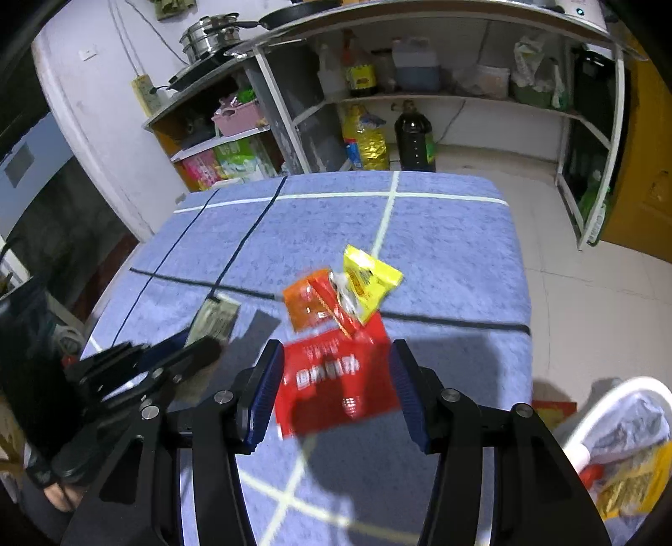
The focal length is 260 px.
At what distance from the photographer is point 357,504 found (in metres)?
0.116

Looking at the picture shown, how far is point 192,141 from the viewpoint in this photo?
3.098 feet

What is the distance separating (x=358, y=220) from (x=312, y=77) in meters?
0.885

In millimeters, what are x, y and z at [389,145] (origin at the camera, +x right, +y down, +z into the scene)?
(241, -603, 1006)

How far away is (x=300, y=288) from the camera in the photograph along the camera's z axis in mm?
227

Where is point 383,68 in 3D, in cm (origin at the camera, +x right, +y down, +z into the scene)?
(17.6, -77.2, 68.3)

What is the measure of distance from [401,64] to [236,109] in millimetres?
579

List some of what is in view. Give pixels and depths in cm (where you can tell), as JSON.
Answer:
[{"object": "red packet", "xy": [337, 377], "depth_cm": 17.2}, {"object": "white bin", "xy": [604, 419]}]

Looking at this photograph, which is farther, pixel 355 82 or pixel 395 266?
pixel 355 82

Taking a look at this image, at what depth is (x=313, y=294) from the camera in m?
0.218

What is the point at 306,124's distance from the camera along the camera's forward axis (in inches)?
32.11

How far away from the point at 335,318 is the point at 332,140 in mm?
1046

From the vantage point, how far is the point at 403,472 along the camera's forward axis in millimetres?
123

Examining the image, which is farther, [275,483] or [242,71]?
[242,71]

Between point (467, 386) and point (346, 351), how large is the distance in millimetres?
90

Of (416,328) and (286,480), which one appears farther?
(416,328)

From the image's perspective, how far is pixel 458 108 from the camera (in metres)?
0.783

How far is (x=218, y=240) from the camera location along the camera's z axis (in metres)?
0.328
